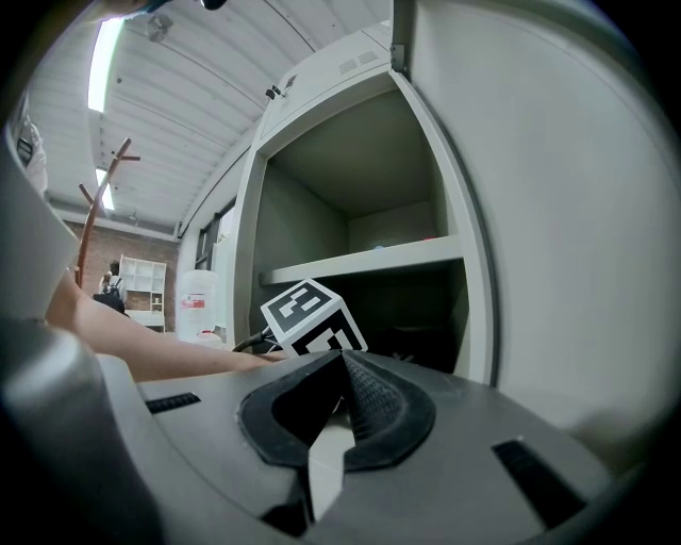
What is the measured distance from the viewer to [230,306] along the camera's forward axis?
0.189 meters

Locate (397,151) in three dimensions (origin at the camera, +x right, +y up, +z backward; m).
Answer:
(0.112, 0.242, -0.273)

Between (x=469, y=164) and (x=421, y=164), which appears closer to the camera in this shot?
(x=469, y=164)

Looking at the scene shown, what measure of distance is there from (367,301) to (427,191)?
0.385 metres

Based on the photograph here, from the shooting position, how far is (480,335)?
0.209 feet

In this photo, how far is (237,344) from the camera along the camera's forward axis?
0.180 meters

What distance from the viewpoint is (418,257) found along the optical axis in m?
0.138

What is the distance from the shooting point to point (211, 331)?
92.7 cm

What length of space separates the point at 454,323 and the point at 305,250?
1.123 feet

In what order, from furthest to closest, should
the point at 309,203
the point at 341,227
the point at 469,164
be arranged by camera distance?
the point at 341,227, the point at 309,203, the point at 469,164

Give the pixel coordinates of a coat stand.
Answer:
(94, 202)

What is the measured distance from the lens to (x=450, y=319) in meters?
0.305

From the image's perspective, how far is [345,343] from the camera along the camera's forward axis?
138 millimetres

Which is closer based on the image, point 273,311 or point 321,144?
point 273,311

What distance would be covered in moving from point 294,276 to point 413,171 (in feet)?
1.173

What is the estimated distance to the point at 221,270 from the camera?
193.9cm

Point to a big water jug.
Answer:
[195, 304]

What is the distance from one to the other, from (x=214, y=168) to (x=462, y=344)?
2835 mm

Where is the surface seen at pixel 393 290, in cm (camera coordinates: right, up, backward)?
(15.8, -5.9, -48.4)
